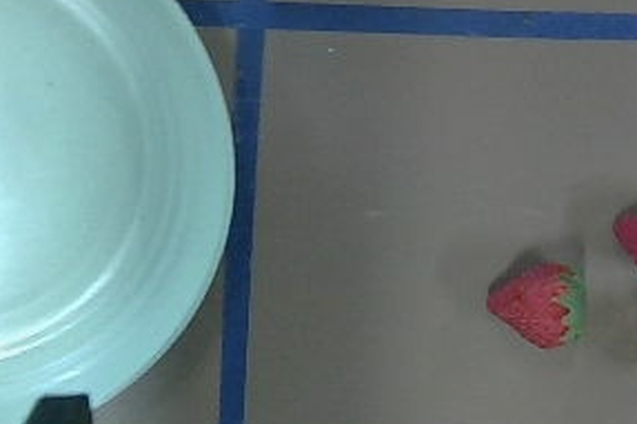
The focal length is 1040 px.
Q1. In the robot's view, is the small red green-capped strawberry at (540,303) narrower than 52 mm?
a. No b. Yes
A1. b. Yes

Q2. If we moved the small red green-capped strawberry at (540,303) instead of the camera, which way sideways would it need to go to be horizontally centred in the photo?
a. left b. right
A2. a. left

